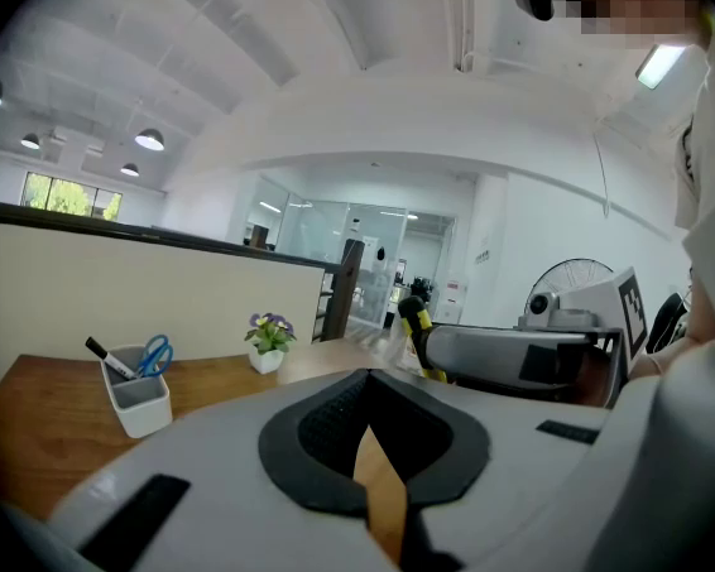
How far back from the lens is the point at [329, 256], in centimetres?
379.9 centimetres
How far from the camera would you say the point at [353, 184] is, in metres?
3.497 metres
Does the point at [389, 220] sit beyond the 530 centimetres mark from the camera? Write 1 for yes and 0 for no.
0
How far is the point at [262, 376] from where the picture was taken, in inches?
16.4 inches
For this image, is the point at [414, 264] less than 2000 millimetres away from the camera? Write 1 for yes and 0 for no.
0
